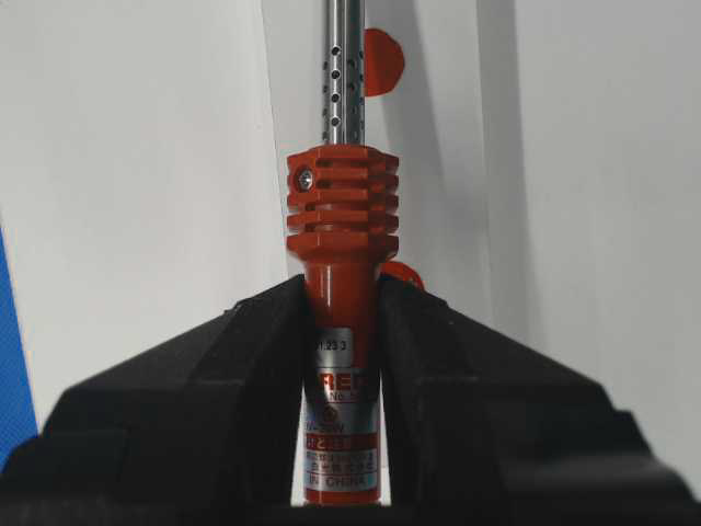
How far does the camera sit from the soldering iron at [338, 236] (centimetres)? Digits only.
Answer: 14.3
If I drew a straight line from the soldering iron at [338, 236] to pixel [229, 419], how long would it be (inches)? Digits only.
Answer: 2.8
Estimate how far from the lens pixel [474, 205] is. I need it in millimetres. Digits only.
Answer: 192
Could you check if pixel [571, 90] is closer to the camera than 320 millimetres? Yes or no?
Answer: Yes.
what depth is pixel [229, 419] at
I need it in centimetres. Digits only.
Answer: 7.6
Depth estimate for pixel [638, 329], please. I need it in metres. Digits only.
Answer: 0.210
